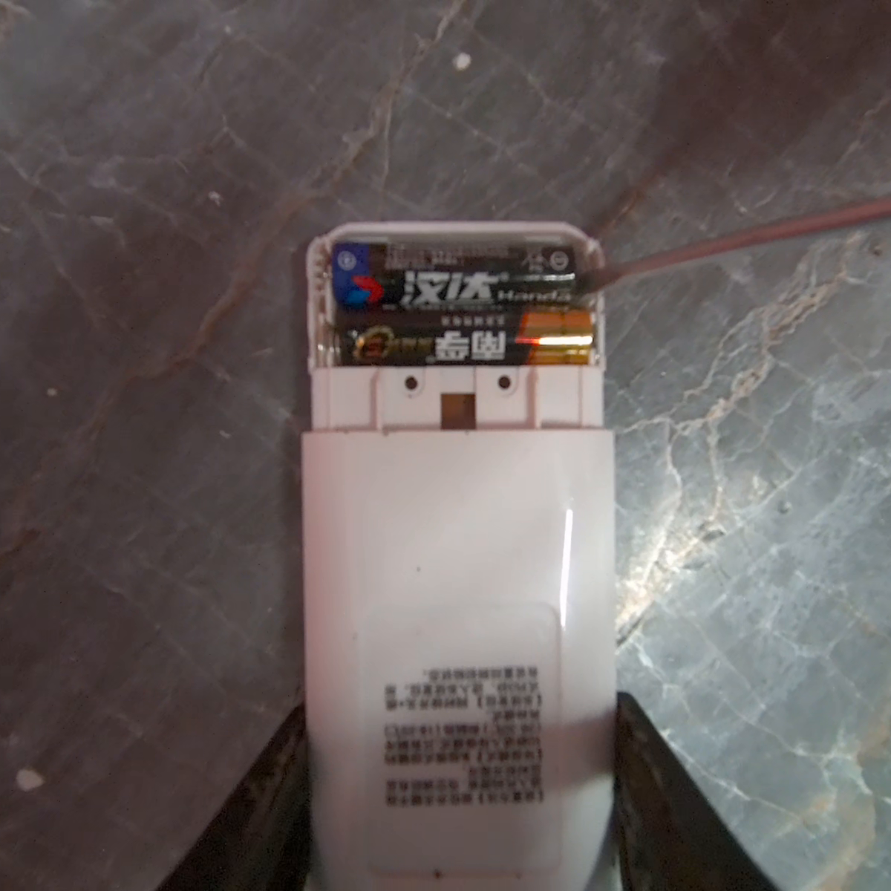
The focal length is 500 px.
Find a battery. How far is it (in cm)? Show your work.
Pixel: (392, 273)
Edges: (332, 275), (577, 277)
Span in pixels = √((577 − 332)² + (277 − 275)²) = 245 px
True span ≈ 4.2 cm
Depth = focal length × true span ÷ span in pixels = 500 × 4.2 ÷ 245 = 8.6 cm
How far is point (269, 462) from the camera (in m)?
0.097
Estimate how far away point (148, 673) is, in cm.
9.7
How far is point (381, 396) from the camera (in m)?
0.084
